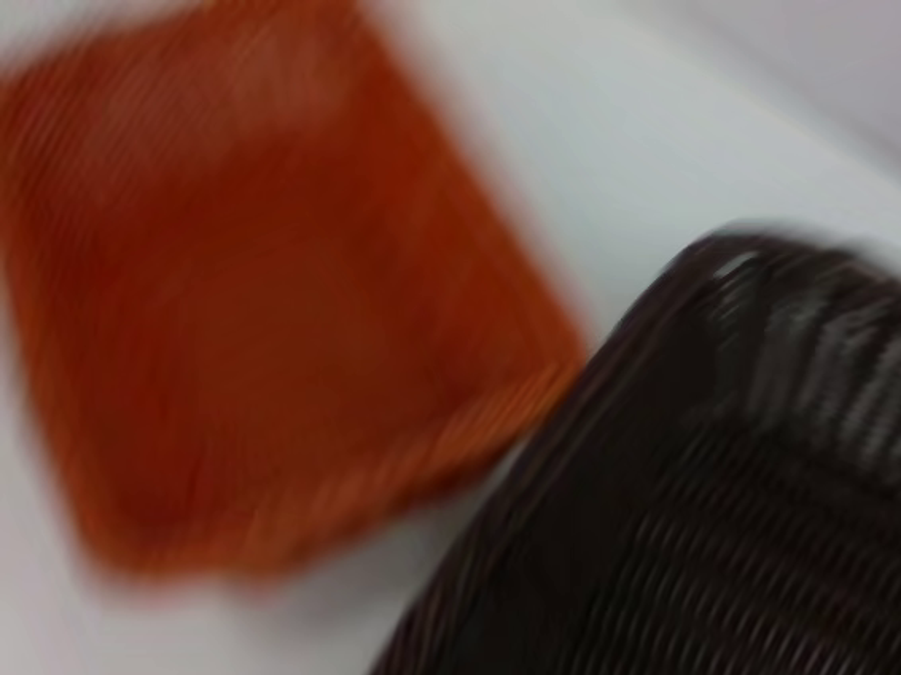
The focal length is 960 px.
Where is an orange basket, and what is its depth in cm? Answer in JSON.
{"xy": [271, 287], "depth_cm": 49.7}
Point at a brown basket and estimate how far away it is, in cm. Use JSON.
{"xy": [750, 540], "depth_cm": 40.9}
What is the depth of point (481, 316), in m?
0.421
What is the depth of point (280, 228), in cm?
51.8
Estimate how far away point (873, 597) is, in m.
0.394
